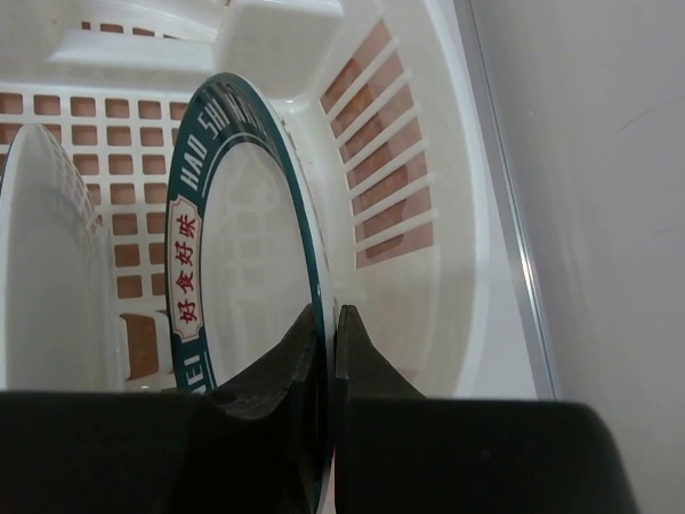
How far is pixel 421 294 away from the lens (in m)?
0.264

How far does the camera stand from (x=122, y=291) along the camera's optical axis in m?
0.305

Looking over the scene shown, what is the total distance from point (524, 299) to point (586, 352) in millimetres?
82

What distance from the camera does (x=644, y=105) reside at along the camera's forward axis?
1.261ft

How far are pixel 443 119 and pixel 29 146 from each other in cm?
19.7

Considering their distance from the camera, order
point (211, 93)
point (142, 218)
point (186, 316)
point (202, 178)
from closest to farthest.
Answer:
point (211, 93) → point (202, 178) → point (186, 316) → point (142, 218)

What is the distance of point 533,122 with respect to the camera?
0.495 metres

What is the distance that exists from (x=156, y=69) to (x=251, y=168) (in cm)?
19.0

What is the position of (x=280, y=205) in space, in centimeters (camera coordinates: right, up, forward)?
(-2.5, 2.1, 18.0)

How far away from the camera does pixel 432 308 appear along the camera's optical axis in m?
0.251

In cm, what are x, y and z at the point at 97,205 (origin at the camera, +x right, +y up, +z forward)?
(-16.9, 3.6, 30.9)

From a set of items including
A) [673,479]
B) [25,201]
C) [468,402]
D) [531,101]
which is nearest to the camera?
[468,402]

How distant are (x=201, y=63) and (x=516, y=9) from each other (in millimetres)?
376

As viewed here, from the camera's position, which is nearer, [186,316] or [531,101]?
[186,316]

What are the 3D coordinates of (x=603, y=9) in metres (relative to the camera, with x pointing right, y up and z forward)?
(0.244, 0.231, 0.411)

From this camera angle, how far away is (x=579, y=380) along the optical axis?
459 mm

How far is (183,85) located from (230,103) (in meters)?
0.190

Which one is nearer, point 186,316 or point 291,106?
point 186,316

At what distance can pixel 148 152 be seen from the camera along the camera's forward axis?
0.328 m

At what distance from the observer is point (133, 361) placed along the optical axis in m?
0.266

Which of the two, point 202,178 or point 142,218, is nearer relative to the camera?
point 202,178

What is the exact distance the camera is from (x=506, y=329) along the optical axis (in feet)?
1.420
